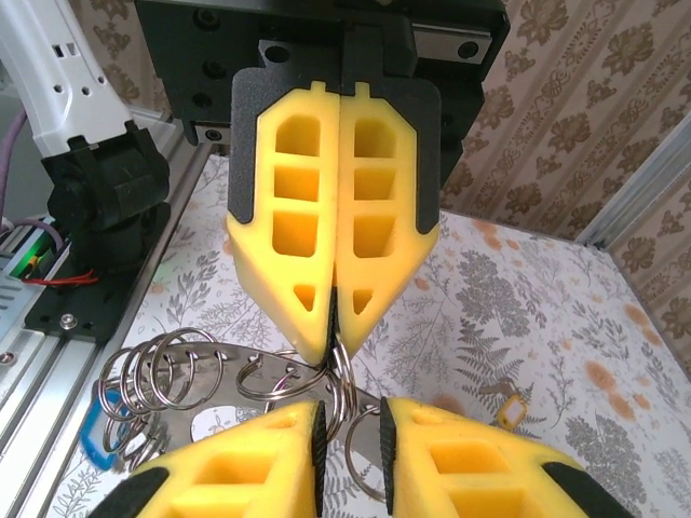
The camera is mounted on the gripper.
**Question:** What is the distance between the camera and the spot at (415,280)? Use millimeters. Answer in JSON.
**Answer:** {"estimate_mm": 557}

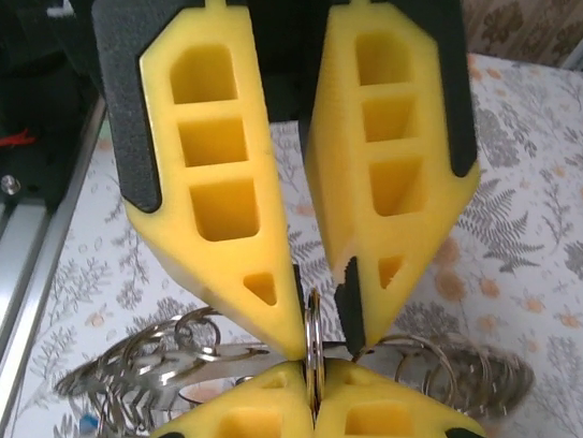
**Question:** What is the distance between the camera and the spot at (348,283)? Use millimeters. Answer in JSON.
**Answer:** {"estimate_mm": 81}

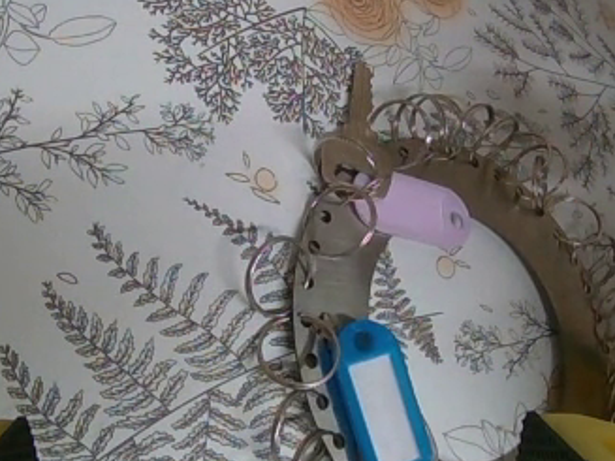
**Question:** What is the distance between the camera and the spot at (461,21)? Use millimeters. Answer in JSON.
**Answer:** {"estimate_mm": 296}

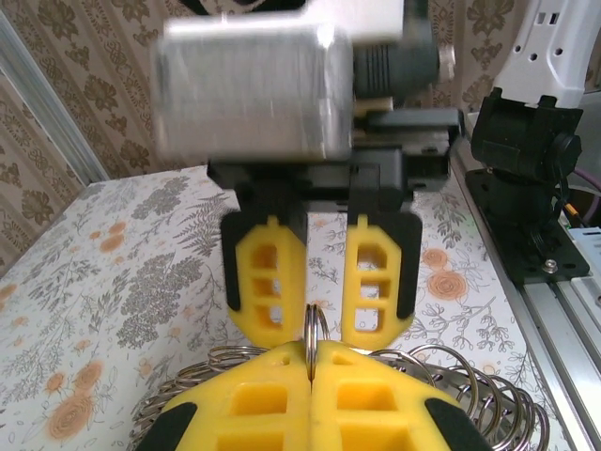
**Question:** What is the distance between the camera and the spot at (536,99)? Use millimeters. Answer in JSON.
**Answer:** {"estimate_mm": 317}

